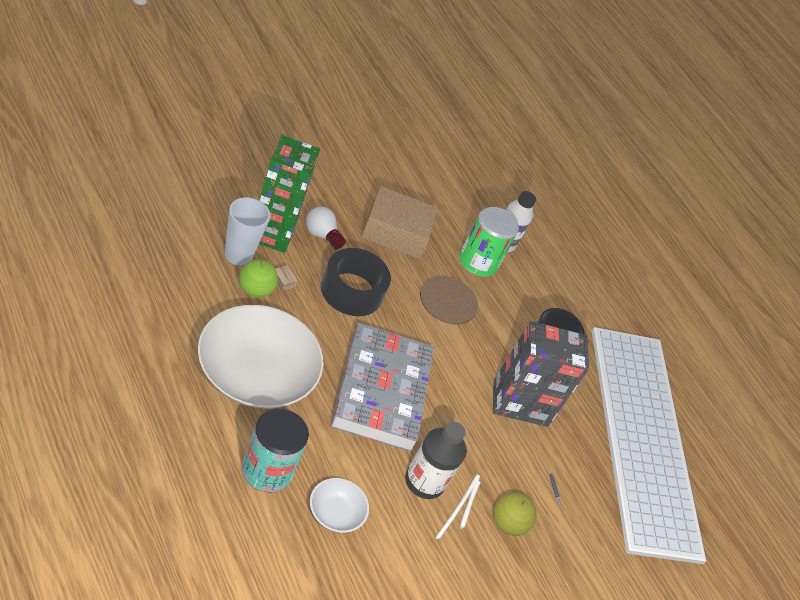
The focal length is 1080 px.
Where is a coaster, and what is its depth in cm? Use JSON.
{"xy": [449, 300], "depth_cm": 186.7}
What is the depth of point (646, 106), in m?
2.43
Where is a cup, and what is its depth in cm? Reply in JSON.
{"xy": [245, 229], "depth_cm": 170.8}
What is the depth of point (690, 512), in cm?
170.9
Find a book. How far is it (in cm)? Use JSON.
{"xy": [383, 387], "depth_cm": 167.2}
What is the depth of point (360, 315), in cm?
179.0
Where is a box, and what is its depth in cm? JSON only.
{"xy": [540, 374], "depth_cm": 165.7}
